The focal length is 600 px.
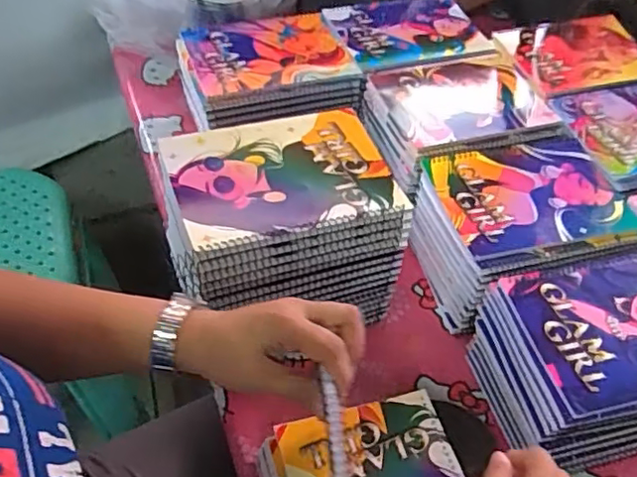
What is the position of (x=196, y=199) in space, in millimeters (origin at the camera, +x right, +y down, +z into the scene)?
(-106, -31, 534)

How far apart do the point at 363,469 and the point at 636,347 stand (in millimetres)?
267

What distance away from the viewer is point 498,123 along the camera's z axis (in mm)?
731

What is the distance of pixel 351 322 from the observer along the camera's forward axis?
1.345ft

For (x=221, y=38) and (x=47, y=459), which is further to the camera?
(x=221, y=38)

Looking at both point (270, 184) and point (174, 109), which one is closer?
point (270, 184)

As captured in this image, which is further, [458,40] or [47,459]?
[458,40]

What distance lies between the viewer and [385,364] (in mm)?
625

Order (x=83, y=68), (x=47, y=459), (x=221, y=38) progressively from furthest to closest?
(x=83, y=68), (x=221, y=38), (x=47, y=459)

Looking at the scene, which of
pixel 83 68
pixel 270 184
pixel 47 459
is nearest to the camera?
pixel 47 459

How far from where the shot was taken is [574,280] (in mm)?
573

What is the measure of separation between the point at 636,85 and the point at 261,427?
64.5 cm

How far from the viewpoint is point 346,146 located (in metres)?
0.60

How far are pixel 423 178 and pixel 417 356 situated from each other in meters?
0.20

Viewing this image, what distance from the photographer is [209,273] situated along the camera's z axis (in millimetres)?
502

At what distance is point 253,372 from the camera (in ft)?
1.31

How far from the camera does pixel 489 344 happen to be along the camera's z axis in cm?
59.6

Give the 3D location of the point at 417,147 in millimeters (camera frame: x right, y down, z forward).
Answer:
(113, -99, 696)

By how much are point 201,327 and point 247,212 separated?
0.14m

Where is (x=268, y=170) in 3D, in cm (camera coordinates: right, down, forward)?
(-4.6, -6.0, 56.8)

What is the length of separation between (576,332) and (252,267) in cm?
29.7

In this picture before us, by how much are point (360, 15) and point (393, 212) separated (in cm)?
43.8

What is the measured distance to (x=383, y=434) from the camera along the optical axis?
1.712 ft
